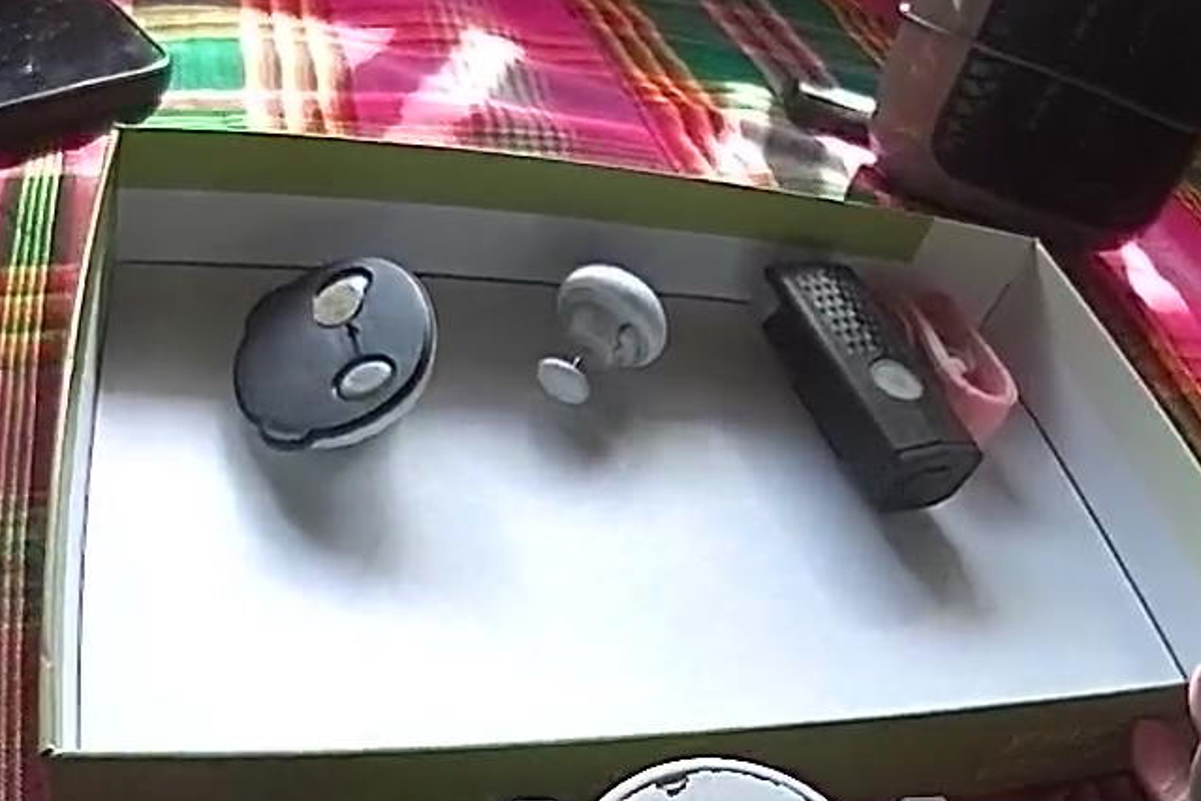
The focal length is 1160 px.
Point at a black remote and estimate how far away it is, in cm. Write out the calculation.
Pixel: (861, 397)
Edges: (809, 410), (918, 347)
Apparent size = √((918 - 809)² + (410 - 347)²) = 126 px
Real size ≈ 3.0 cm
Depth = focal length · real size / apparent size = 1160 · 3.0 / 126 = 27.6 cm
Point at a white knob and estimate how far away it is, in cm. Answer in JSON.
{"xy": [611, 322], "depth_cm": 24.4}
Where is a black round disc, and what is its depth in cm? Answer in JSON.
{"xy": [335, 356], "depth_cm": 20.7}
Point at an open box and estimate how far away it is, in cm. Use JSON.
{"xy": [536, 766], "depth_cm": 15.2}
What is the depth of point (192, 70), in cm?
28.5
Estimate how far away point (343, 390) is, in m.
0.203
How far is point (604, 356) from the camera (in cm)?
24.8
